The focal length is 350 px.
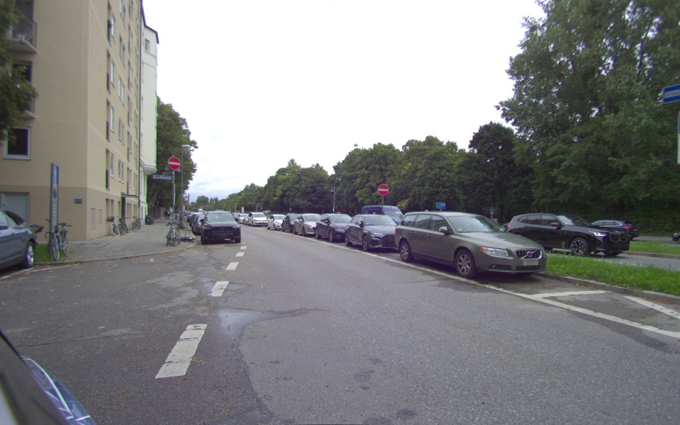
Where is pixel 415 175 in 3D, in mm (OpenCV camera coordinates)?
(15842, -6884, 69009)

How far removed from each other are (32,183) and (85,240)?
360 centimetres

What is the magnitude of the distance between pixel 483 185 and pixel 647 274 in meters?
45.5

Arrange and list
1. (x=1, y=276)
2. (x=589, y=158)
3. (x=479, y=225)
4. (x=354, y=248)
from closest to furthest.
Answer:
(x=1, y=276)
(x=479, y=225)
(x=354, y=248)
(x=589, y=158)

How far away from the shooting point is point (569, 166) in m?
38.0

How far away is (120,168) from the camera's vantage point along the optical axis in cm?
2524

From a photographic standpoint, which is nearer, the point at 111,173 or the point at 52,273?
the point at 52,273

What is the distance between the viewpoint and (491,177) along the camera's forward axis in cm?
4828

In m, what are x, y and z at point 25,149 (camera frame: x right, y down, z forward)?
(-16.12, -3.11, 18.41)

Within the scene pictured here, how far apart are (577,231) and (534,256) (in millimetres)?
8015

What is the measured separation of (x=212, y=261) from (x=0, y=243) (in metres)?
4.56

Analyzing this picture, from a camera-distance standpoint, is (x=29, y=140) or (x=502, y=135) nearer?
(x=29, y=140)

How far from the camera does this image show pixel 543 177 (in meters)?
42.6

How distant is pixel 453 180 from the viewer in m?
60.1

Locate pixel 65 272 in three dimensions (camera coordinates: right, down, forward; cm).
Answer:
(-602, 133, 790)

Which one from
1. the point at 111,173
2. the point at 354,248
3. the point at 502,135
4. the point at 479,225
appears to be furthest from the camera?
the point at 502,135

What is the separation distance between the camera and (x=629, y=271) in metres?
6.80

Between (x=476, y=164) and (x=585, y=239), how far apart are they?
38.8 m

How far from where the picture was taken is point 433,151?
6197 cm

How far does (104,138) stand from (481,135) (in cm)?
4700

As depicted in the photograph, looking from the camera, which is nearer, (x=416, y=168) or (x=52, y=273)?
(x=52, y=273)

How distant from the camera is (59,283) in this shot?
21.6ft

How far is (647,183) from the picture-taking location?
3429cm
